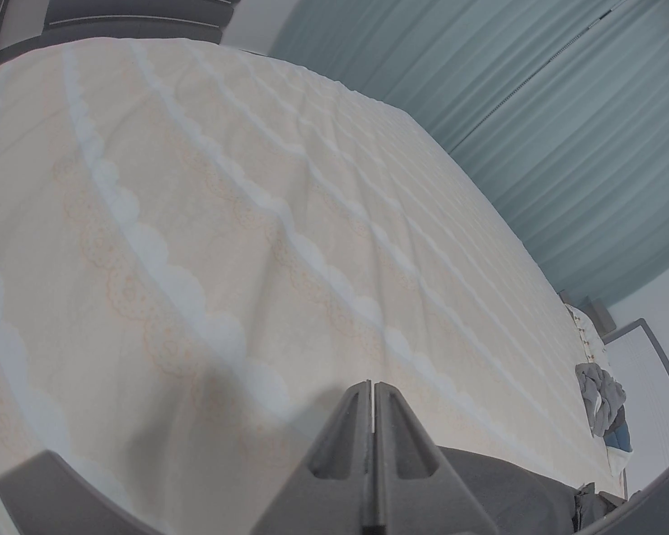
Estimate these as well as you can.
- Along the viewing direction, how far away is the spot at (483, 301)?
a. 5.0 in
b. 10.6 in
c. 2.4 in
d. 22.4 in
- b. 10.6 in
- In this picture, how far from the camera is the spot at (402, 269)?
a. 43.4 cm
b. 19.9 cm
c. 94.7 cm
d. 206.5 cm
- b. 19.9 cm
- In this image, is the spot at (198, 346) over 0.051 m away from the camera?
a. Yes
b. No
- a. Yes
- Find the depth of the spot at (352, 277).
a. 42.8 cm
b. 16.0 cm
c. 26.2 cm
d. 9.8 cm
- b. 16.0 cm
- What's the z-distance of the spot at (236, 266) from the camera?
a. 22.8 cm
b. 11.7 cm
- b. 11.7 cm
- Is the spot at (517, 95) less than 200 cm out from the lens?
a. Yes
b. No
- a. Yes
